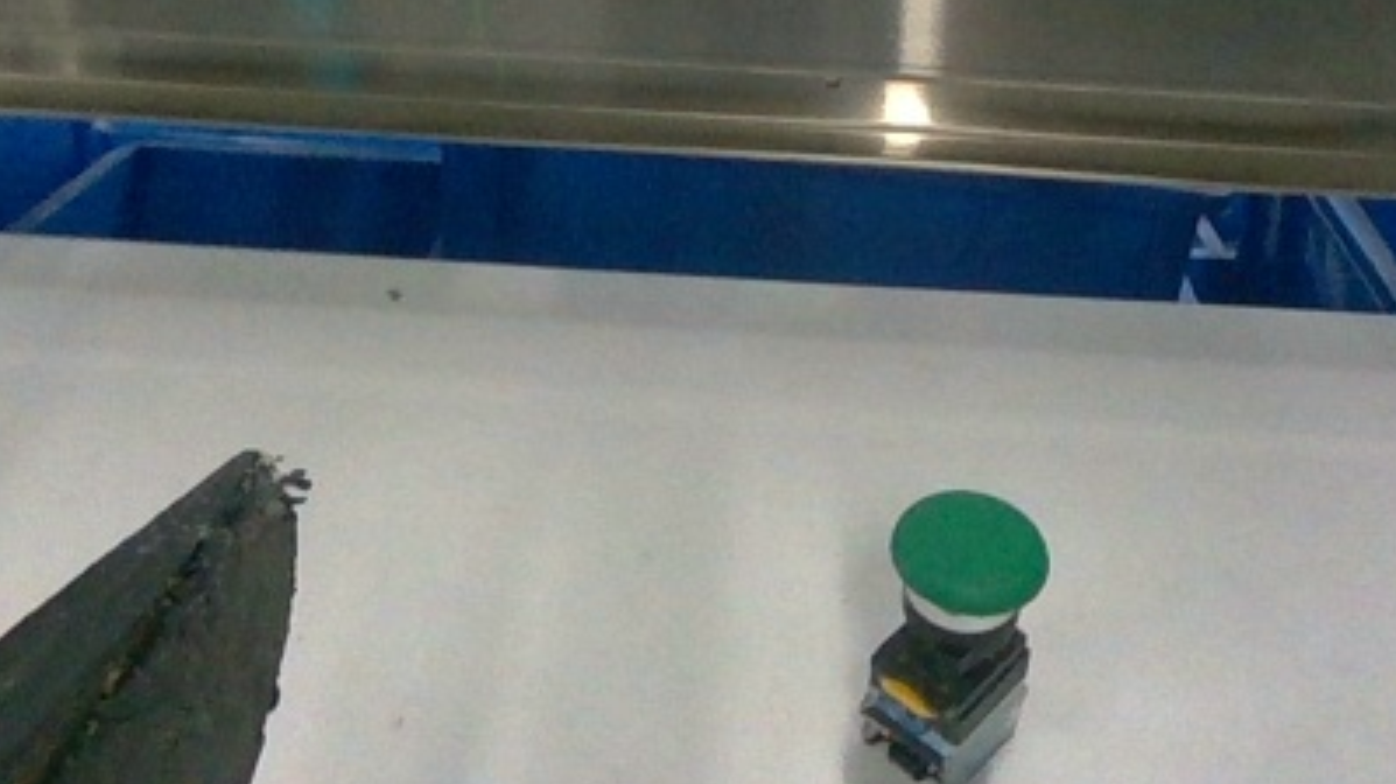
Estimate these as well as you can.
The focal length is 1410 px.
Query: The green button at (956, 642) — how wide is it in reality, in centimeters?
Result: Around 3.6 cm across.
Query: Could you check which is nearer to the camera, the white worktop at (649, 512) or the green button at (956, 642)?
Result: That would be the green button.
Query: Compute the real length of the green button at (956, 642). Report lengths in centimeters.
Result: It comes to about 7.4 cm.
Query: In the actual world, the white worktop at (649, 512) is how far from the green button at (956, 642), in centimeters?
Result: It's about 14.1 cm.
